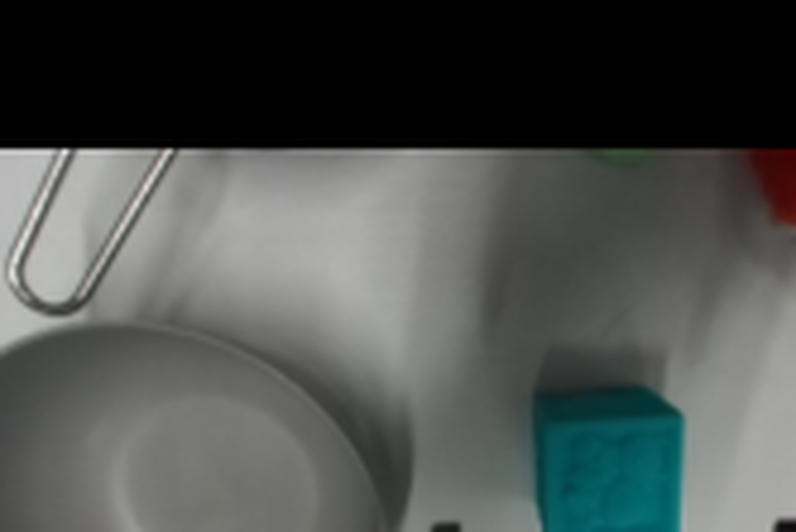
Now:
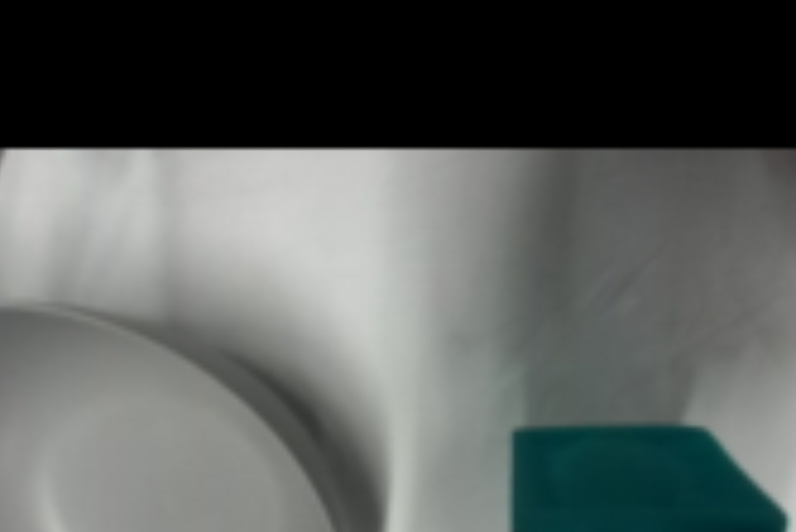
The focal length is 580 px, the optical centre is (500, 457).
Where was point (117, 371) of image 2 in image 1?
[194, 378]
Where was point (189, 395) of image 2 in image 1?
[251, 399]
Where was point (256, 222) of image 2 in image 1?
[317, 262]
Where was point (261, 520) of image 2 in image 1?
[303, 504]
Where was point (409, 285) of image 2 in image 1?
[438, 315]
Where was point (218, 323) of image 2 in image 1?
[279, 341]
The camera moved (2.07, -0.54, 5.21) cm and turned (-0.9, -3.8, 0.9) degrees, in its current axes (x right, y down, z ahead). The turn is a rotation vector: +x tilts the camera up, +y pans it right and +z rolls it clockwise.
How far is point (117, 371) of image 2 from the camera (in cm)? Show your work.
In image 1: (194, 378)
Lens distortion: small
Corrected for the turn = (194, 378) rotated by (0.9, 3.8, -0.9) degrees = (240, 376)
Shift in x = 240 − 117 = 123 px
Pixels from centre = 240 − 500 = -260 px
Depth = (focal length × move right − pixels from centre × move ahead) ÷ shift = (580 × 2.07 − (-260) × 5.21) ÷ 123 = (1200.6 − (-1354.6)) ÷ 123 = 2555.2 ÷ 123 = 20.8 cm
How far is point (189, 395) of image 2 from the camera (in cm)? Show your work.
In image 1: (251, 399)
Lens distortion: small
Corrected for the turn = (251, 399) rotated by (0.9, 3.8, -0.9) degrees = (294, 395)
Shift in x = 294 − 189 = 105 px
Pixels from centre = 294 − 500 = -206 px
Depth = (focal length × move right − pixels from centre × move ahead) ÷ shift = (580 × 2.07 − (-206) × 5.21) ÷ 105 = (1200.6 − (-1073.26)) ÷ 105 = 2273.86 ÷ 105 = 21.7 cm
